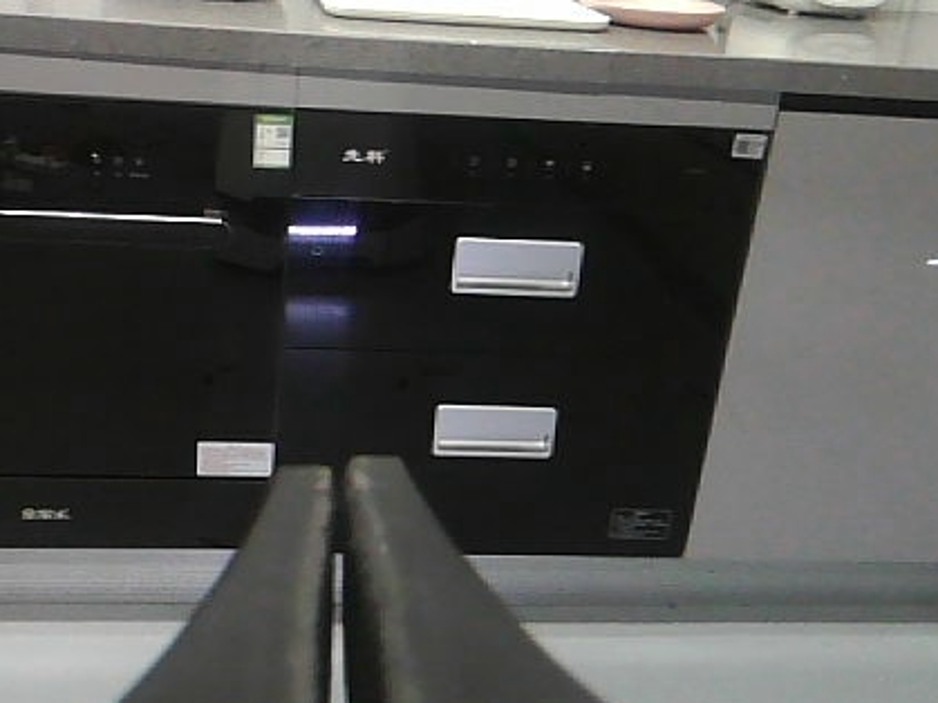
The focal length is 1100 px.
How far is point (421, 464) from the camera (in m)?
1.49
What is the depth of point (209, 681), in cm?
7.6
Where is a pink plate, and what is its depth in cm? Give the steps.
Pixel: (627, 7)
Opposite edges: (582, 2), (718, 18)
Apparent span = sqrt((718 - 582)^2 + (18 - 2)^2) = 137 px
Actual span: about 18.1 cm
Distance from the camera = focal length * actual span / apparent span = 1100 * 18.1 / 137 = 145.3 cm
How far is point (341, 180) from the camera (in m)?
1.34
